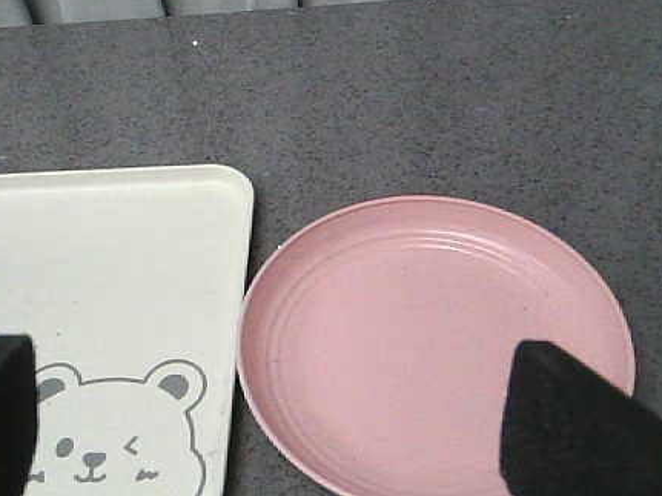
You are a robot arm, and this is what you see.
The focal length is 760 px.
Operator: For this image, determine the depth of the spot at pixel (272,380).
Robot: I'd say 40.4 centimeters.
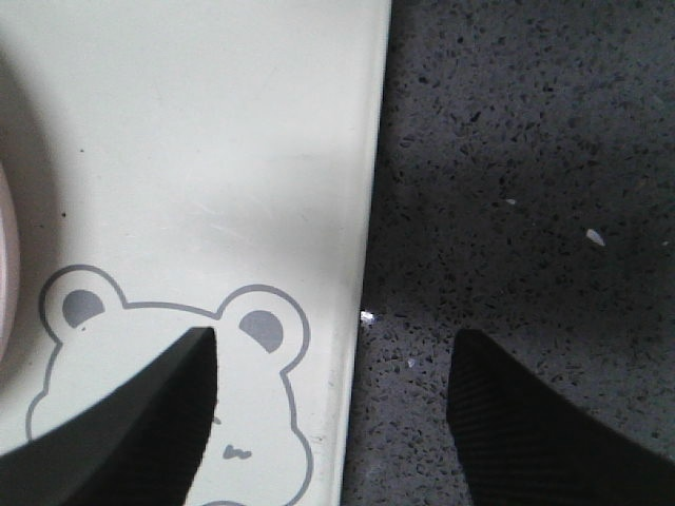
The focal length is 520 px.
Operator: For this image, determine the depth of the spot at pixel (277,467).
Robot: I'd say 19.9 centimeters.
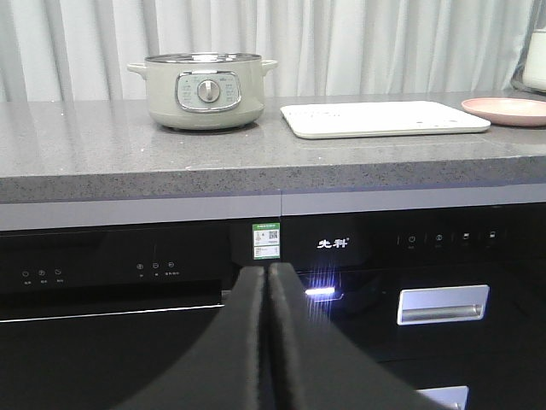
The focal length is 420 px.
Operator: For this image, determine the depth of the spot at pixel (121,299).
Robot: I'd say 70.0 centimeters.
